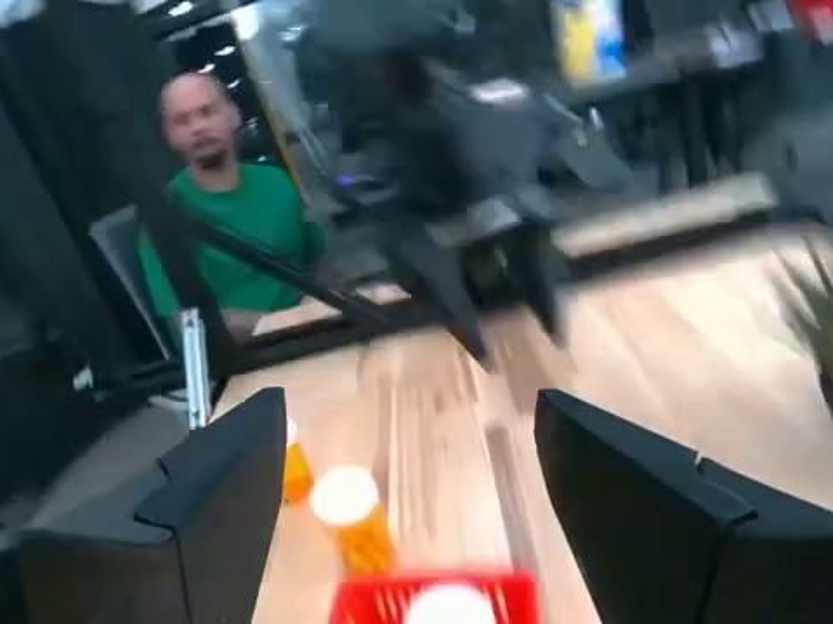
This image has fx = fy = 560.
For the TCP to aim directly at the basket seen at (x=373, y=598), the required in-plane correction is 0.7 cm to the left and 21.3 cm down.
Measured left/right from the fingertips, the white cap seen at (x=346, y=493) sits 2.5 cm to the left.
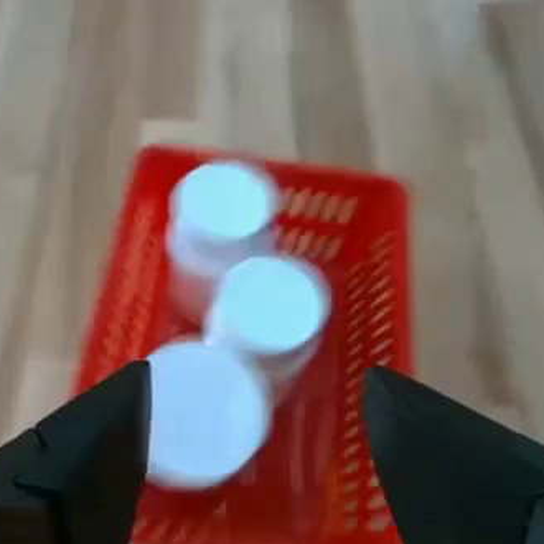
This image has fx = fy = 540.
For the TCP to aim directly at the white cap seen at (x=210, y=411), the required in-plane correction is 1.2 cm to the left and 3.2 cm down.
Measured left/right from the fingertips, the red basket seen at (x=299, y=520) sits 2.3 cm to the right.
